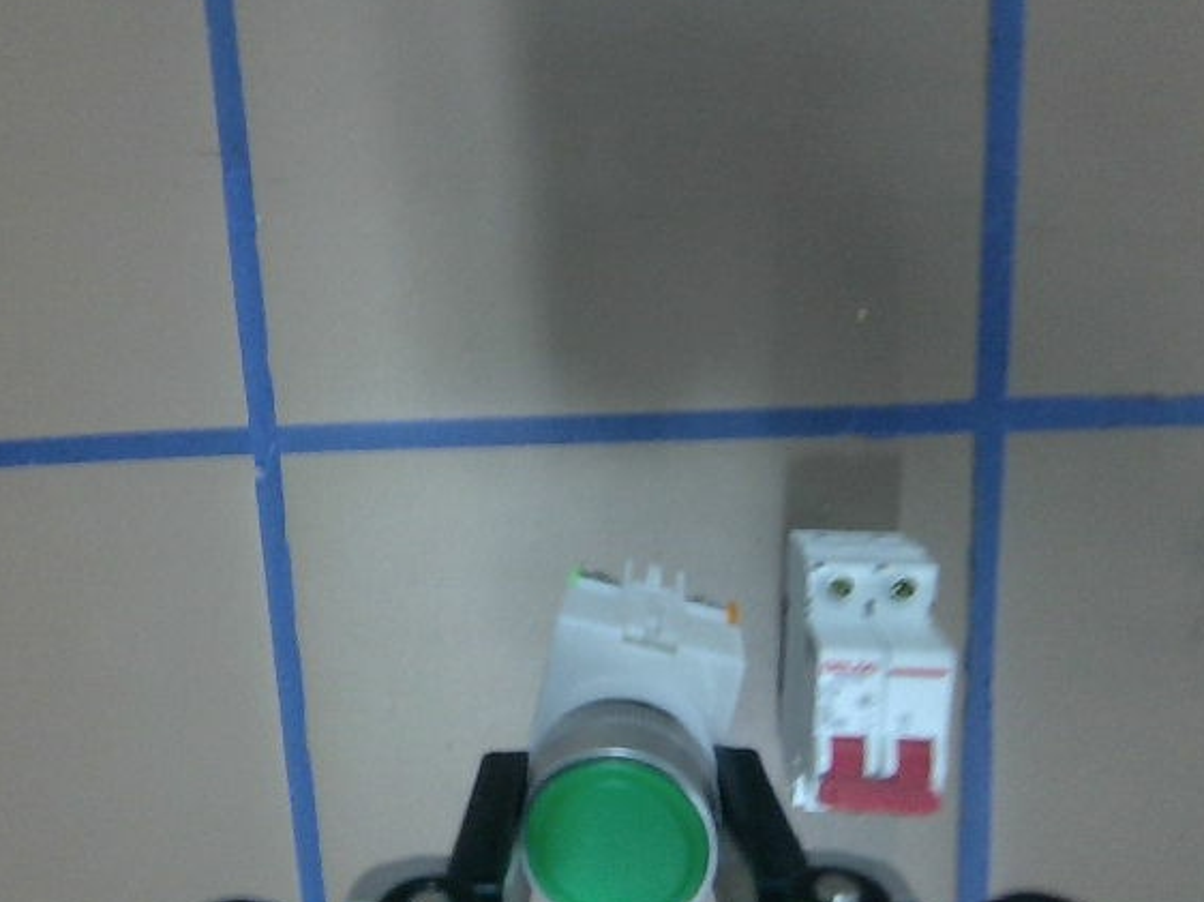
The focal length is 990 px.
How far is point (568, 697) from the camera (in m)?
0.164
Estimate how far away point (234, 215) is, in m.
0.326
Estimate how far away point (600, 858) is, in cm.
13.7
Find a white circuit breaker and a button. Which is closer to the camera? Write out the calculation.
White circuit breaker: pixel (875, 680), depth ≈ 26.5 cm
Button: pixel (648, 656), depth ≈ 16.5 cm
Compare the depths: 16.5 < 26.5
Answer: button
